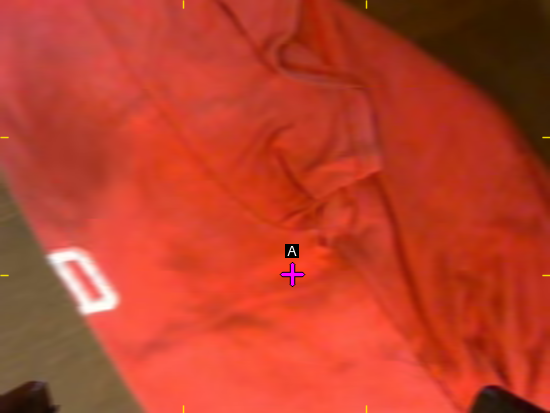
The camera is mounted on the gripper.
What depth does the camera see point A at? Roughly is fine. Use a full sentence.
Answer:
The camera sees point A at a depth of 266mm.
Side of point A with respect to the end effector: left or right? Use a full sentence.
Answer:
The lateral correction needed for point A is to the right.
